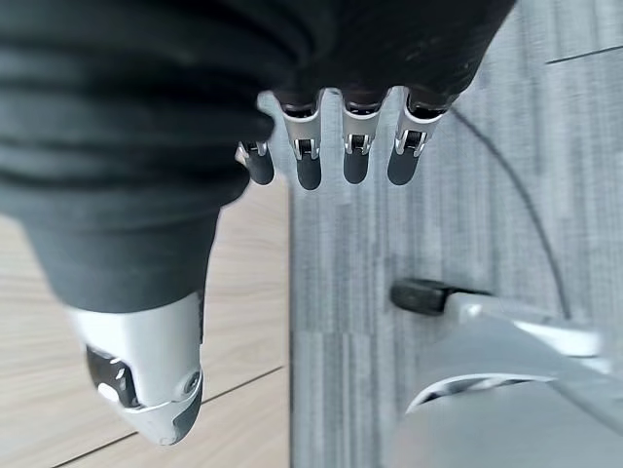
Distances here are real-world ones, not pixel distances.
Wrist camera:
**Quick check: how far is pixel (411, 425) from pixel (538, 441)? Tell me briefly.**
Pixel (411, 425) and pixel (538, 441) are 6.5 centimetres apart.

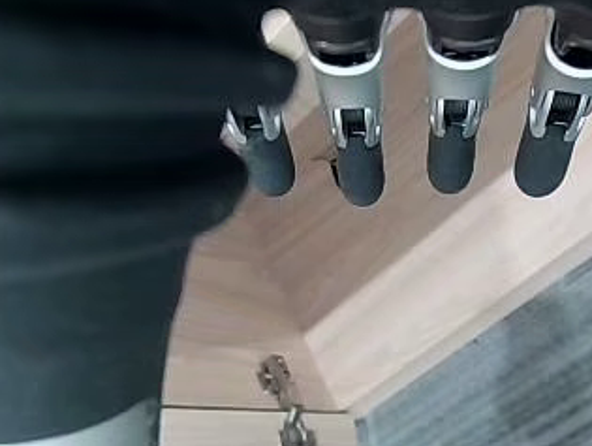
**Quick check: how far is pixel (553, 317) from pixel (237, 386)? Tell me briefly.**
Pixel (553, 317) and pixel (237, 386) are 33.8 centimetres apart.

